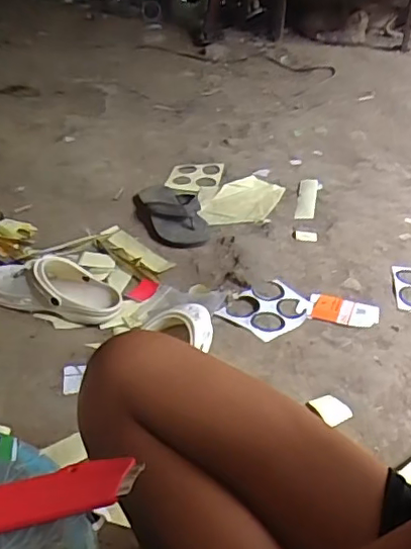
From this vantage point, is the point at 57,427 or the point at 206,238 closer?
the point at 57,427

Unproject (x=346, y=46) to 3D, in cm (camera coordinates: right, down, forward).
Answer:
(59.2, -95.6, 240.9)

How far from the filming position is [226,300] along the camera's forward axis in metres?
1.009

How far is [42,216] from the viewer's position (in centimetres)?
123.8

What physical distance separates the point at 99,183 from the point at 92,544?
115.5 cm

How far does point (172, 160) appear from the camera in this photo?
1.522 m

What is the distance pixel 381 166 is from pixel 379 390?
2.691ft

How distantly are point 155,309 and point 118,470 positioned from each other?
66.4 cm

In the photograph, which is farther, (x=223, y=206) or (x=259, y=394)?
(x=223, y=206)

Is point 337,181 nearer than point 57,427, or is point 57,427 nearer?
point 57,427

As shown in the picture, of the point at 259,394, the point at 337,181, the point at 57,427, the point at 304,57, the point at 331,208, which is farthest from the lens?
the point at 304,57

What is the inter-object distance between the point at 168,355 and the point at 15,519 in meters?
0.191

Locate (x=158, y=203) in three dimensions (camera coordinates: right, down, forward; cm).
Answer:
(-10.3, -15.4, 127.4)

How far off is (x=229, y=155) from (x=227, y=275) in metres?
0.559

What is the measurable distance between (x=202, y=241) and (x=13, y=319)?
41.2 centimetres

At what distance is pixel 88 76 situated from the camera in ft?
6.676

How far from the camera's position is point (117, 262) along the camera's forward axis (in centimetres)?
114.8

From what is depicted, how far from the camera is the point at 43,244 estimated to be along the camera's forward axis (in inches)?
46.72

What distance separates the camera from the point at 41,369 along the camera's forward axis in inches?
33.37

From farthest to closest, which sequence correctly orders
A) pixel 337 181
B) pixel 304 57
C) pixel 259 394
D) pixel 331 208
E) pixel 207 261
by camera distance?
pixel 304 57 → pixel 337 181 → pixel 331 208 → pixel 207 261 → pixel 259 394

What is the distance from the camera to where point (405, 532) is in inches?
14.20

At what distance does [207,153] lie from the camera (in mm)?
1553

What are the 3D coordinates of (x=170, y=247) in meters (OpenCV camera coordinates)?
(-0.072, -0.056, 1.194)
